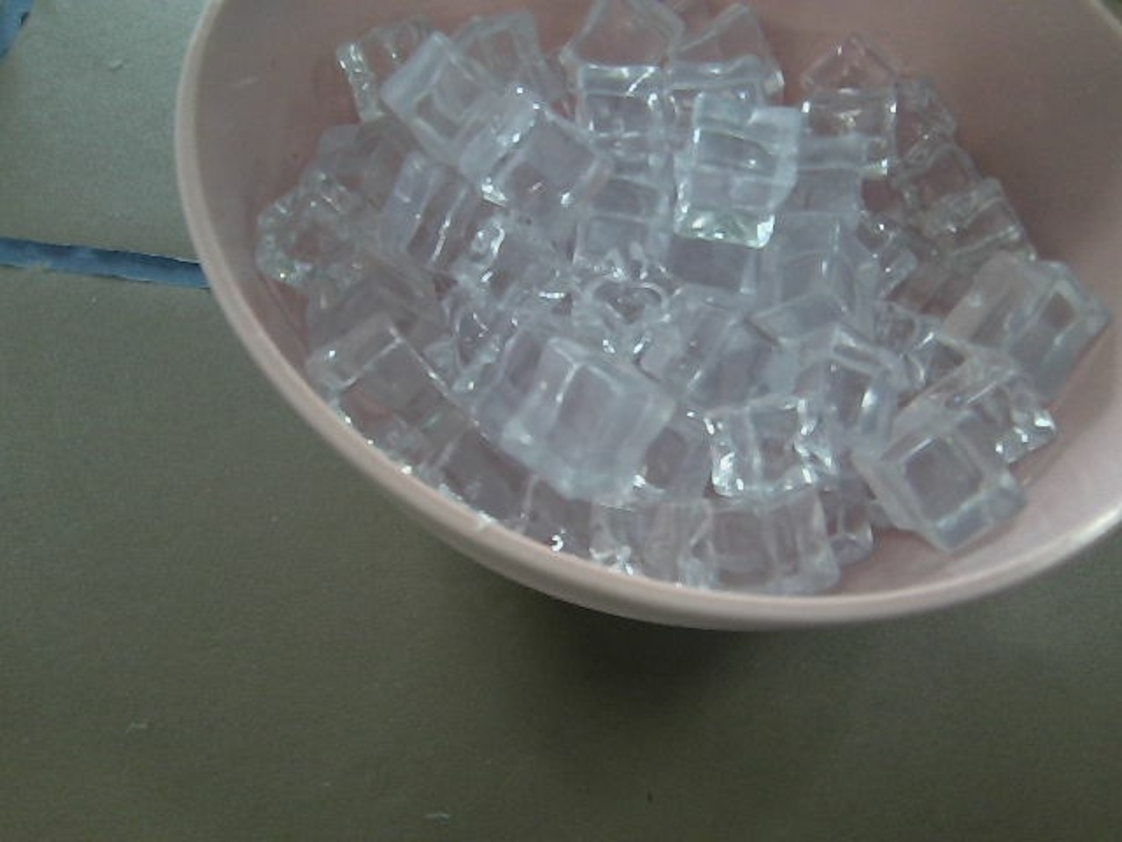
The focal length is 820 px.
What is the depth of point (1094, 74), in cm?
18.9
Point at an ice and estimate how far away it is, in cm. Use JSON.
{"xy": [738, 162], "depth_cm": 18.8}
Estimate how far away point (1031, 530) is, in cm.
14.6
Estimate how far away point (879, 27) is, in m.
0.220
